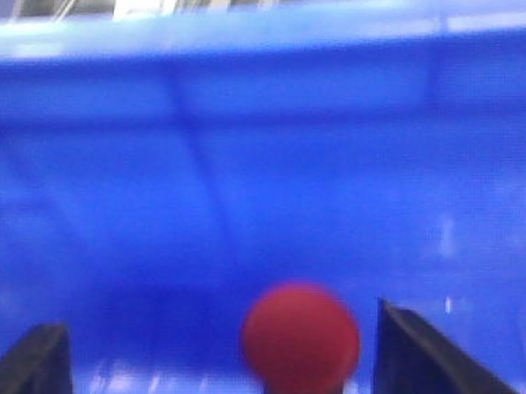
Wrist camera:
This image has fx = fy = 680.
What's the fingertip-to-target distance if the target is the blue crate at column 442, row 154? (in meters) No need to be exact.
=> 0.12 m
